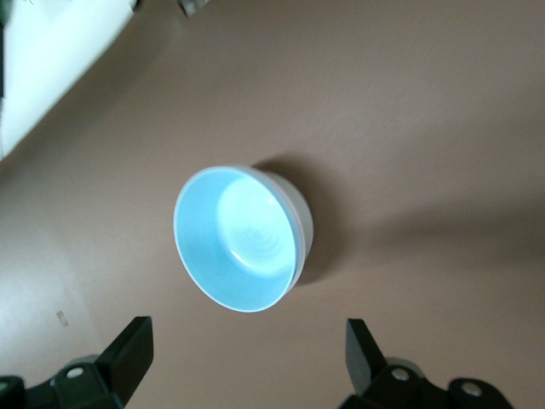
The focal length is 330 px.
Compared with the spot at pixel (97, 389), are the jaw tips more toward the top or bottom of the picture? top
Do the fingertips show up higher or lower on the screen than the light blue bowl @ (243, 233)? lower
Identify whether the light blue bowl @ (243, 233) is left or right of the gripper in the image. left
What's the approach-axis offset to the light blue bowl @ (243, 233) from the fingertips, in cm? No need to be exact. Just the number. 15
